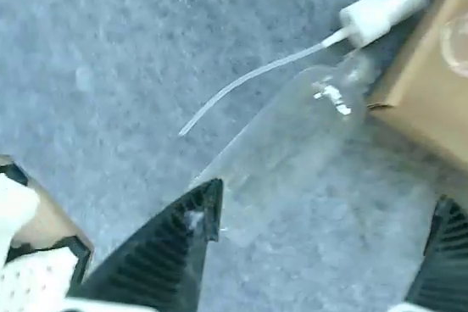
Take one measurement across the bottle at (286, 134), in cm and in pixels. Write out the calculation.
Real span ≈ 4.6 cm
Edges: (261, 111), (321, 168)
Span in the image = √((321 - 261)² + (168 - 111)²) = 83 px
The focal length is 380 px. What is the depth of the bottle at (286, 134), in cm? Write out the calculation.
Distance from the camera = focal length · real span / span in the image = 380 · 4.6 / 83 = 21.1 cm
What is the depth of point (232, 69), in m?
0.215
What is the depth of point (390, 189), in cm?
21.0
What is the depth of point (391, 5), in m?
0.196
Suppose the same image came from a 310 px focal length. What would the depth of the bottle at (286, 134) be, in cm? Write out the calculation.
Distance from the camera = focal length · real span / span in the image = 310 · 4.6 / 83 = 17.2 cm
